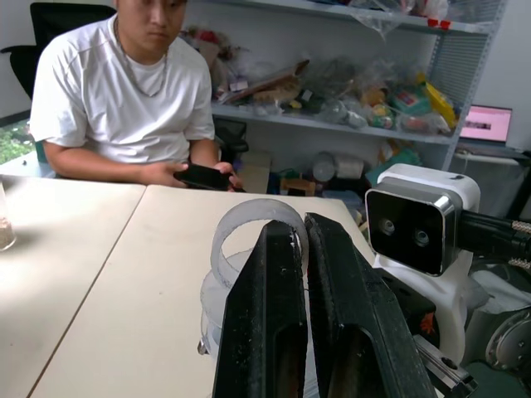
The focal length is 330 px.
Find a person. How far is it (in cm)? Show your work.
Position in the image: (124, 91)
Edges: (29, 122), (209, 80)
Size in the image = √((209 - 29)² + (122 - 80)²) = 185 px
Real size ≈ 49.9 cm
Depth = focal length · real size / size in the image = 330 · 49.9 / 185 = 89.0 cm
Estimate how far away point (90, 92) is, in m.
0.83
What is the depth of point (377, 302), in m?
0.07
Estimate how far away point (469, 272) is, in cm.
17.1
